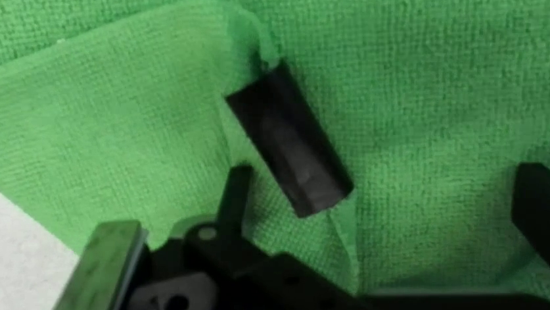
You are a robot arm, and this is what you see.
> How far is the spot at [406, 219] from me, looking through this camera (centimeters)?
Close to 15.3 cm.
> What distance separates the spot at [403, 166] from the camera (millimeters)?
About 146 mm from the camera.
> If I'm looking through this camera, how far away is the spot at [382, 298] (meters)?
Around 0.095 m.
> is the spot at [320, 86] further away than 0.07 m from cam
Yes.
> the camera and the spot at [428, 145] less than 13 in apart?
Yes.
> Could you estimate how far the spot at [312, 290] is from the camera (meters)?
The spot at [312, 290] sits about 0.088 m away.
